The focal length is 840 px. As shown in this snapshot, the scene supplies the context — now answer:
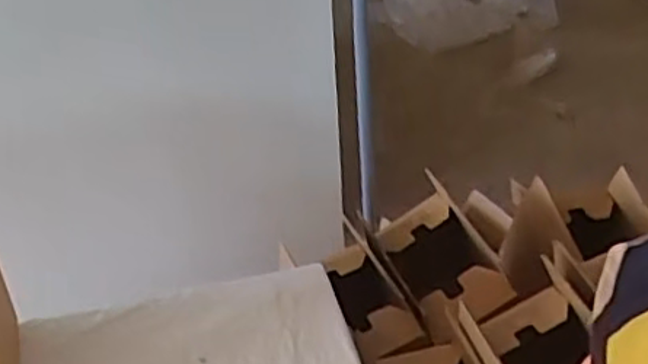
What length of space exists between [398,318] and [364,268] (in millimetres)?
143

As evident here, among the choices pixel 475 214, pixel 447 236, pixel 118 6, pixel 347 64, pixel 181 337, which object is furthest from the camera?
pixel 475 214

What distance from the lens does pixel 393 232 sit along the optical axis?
119.2cm

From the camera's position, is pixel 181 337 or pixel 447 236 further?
pixel 447 236

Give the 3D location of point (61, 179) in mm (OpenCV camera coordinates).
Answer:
(-379, -3, 1215)

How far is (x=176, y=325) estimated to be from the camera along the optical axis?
93.6 centimetres

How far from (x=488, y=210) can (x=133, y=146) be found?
618 mm

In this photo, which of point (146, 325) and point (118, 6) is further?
point (146, 325)

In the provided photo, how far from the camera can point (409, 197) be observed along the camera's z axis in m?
2.75

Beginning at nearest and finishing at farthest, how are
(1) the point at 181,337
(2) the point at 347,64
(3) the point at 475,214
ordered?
(1) the point at 181,337, (2) the point at 347,64, (3) the point at 475,214

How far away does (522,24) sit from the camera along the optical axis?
99.96 inches

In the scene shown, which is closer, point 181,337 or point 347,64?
point 181,337

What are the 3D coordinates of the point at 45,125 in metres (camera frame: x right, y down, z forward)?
(-0.365, -0.073, 1.102)

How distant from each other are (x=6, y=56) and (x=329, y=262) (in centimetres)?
49.7

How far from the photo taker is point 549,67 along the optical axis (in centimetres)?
242.2

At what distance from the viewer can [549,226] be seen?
45.55 inches

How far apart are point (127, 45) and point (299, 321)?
0.35 metres

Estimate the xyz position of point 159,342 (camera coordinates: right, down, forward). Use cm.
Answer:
(-18.1, 17.7, 92.1)

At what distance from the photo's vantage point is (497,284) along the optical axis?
106.8cm

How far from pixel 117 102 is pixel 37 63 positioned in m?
0.11

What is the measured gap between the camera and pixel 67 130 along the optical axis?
1.10 meters

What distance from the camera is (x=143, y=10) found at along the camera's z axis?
84.0 cm

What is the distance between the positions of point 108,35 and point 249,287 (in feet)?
1.06
